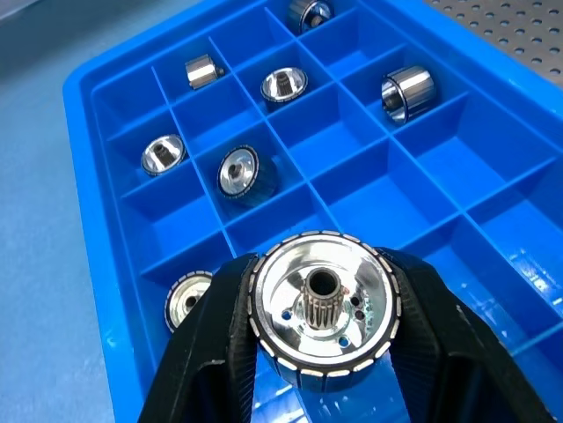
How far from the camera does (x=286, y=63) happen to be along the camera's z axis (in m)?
0.244

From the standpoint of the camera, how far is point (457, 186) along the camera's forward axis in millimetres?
196

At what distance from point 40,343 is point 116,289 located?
0.367 ft

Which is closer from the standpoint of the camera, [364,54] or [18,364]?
[18,364]

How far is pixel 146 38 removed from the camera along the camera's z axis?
249mm

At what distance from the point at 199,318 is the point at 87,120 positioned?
20.0 cm

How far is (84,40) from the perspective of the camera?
1.245 ft

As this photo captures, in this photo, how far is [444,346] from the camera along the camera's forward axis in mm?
63

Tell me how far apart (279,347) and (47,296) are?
0.730ft

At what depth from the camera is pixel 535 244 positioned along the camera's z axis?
172mm

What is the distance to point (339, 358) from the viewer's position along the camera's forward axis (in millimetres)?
78

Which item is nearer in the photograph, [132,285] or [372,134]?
[132,285]

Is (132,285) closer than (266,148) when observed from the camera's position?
Yes

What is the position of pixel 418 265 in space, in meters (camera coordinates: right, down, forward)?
(0.033, 0.013, 0.085)

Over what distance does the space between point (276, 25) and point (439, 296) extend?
245 mm

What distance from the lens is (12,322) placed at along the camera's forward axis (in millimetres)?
230

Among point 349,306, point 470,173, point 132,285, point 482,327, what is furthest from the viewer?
point 470,173

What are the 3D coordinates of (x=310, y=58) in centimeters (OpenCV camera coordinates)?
(1.8, -10.3, 23.0)

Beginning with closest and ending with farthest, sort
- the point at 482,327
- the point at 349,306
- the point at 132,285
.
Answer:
the point at 482,327 < the point at 349,306 < the point at 132,285

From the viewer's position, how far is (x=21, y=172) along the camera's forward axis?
0.983ft

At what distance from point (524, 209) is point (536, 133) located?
41mm

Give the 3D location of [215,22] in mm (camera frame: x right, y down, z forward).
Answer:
(-50, -142, 257)

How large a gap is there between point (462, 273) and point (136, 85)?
250 millimetres
